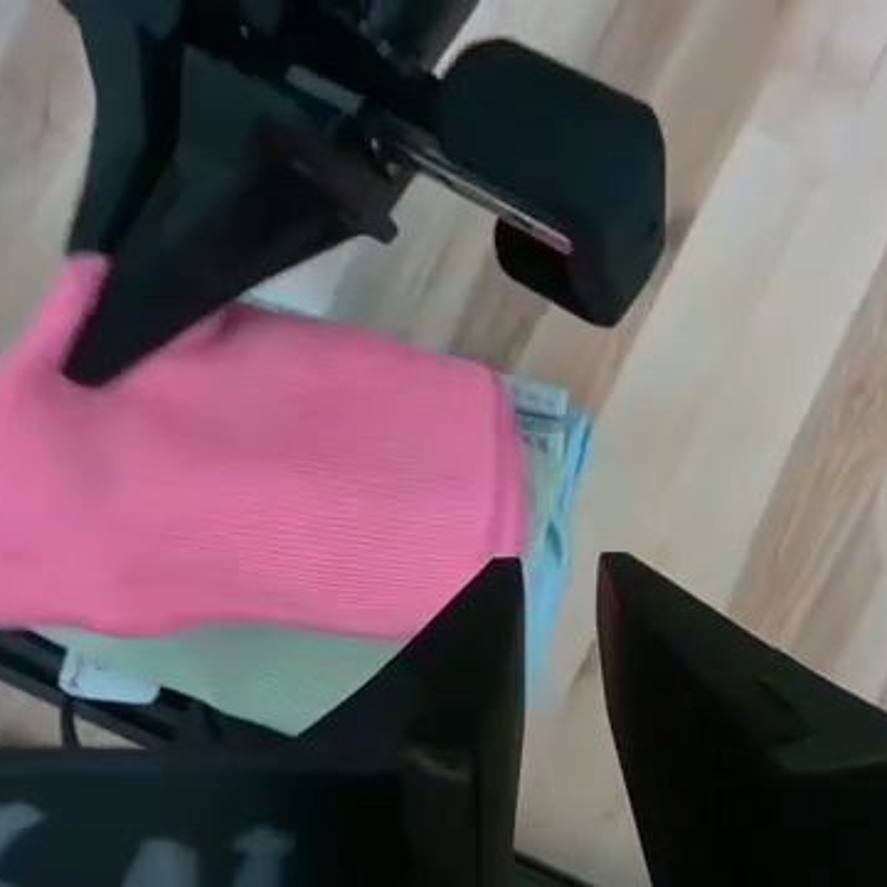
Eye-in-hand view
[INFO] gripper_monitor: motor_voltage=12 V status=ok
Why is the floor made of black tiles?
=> It isn't; the floor has a light wood-look surface.
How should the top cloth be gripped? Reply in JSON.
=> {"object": "pink cloth", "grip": "pinch an edge gently", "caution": "avoid catching the cloths underneath"}
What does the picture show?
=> Black robotic grippers are handling a stack of folded cloths, with a pink one on top, over a light wood-look surface.
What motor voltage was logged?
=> 12 V
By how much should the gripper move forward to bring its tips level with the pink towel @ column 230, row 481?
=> 7.9 cm
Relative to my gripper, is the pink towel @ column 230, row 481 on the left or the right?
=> left
